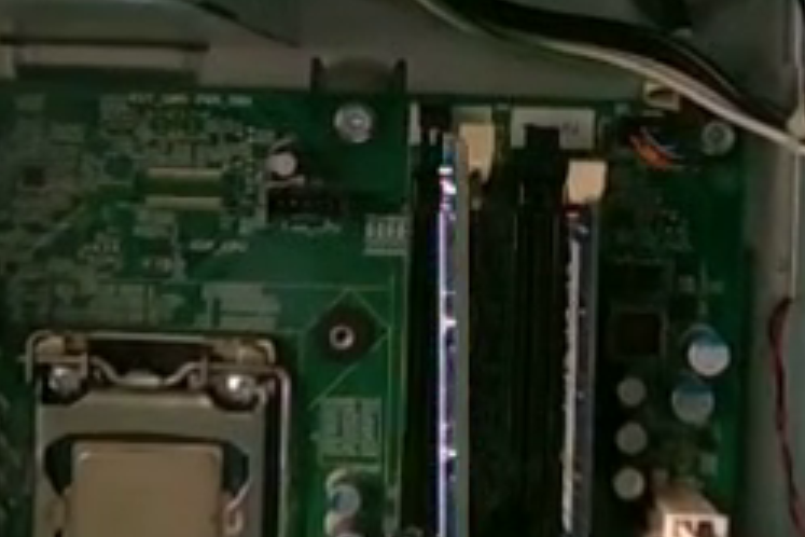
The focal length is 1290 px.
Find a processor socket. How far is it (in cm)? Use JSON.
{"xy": [156, 464], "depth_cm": 25.4}
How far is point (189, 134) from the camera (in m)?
0.26
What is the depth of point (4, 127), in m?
0.26
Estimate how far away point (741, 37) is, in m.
0.27
